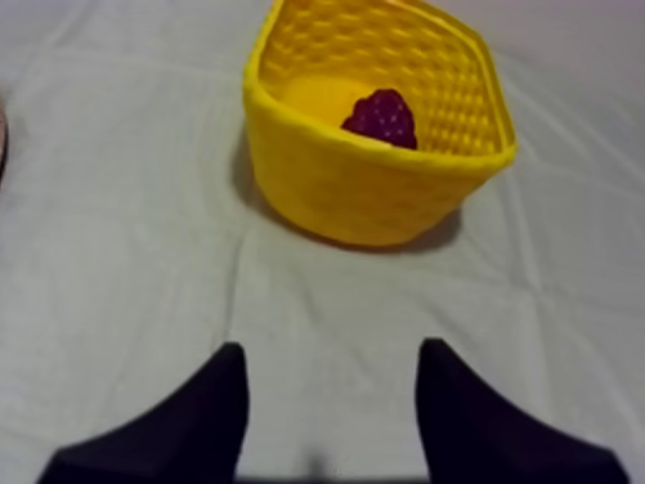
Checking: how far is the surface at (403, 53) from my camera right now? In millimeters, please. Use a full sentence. The camera is separated from the surface at (403, 53) by 434 mm.
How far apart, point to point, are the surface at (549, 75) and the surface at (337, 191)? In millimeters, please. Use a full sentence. Measured in 3D, the distance from the surface at (549, 75) to the surface at (337, 191) is 463 mm.
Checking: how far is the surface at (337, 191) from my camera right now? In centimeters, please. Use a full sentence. The surface at (337, 191) appears at a camera distance of 29.6 cm.
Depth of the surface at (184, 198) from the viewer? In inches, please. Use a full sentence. The surface at (184, 198) lies at roughly 13.6 in from the camera.
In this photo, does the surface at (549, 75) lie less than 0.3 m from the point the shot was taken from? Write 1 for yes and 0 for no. 0
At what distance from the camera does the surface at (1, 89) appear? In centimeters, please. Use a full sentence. The surface at (1, 89) lies at roughly 36.5 cm from the camera.
